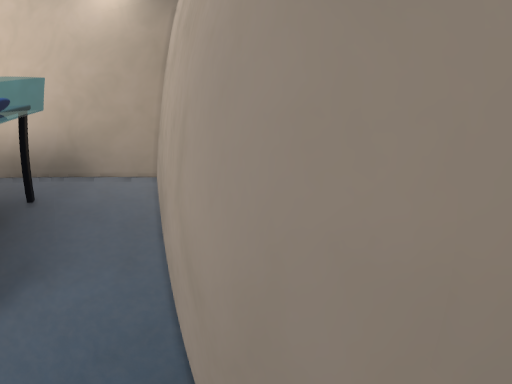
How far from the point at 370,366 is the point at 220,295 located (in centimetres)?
24.8

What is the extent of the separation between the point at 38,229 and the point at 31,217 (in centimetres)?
19.7

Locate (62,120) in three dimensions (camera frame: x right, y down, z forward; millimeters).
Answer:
(-1703, -629, 1753)

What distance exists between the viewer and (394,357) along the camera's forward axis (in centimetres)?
8.0

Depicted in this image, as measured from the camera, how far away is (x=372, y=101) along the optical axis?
0.10 m

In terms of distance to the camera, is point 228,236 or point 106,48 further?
point 106,48

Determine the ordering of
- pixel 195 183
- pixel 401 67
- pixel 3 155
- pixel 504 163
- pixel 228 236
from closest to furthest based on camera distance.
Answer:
pixel 504 163, pixel 401 67, pixel 228 236, pixel 195 183, pixel 3 155

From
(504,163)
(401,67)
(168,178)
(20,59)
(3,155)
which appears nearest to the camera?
(504,163)

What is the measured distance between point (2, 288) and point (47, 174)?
1.53m

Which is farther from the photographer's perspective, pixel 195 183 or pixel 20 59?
pixel 20 59

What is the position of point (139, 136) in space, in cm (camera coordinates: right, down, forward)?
(-104.5, -49.8, 210.7)

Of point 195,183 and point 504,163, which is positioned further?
point 195,183

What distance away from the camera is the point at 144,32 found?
1.76 metres

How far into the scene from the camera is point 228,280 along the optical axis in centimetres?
27.9

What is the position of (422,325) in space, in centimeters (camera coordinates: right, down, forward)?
(6.1, 4.9, 7.2)

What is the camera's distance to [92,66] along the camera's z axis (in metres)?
1.70

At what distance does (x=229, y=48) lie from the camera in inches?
11.06

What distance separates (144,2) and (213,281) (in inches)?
92.73

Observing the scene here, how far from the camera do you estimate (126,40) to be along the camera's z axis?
1.73 meters

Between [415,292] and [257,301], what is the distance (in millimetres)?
152

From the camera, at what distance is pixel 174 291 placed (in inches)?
36.79

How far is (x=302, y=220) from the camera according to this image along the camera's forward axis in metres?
0.15

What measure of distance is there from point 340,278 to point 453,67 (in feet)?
0.34
